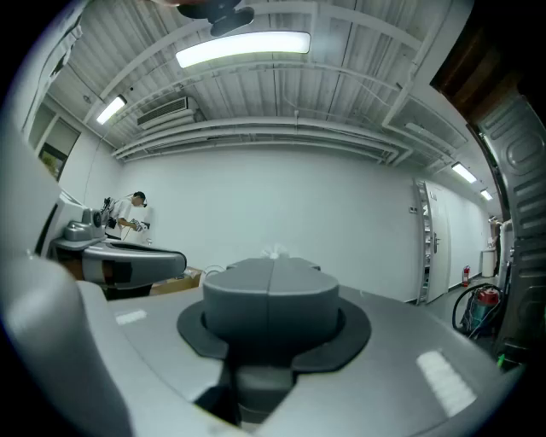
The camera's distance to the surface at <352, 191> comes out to 1.55 meters.
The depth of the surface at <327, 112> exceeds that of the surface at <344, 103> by 0.19 meters.
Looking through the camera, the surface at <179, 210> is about 1.66 meters away.
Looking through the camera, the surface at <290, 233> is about 1.49 meters away.
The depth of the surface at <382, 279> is 1.29 meters.
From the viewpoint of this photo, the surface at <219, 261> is 1.46 meters away.
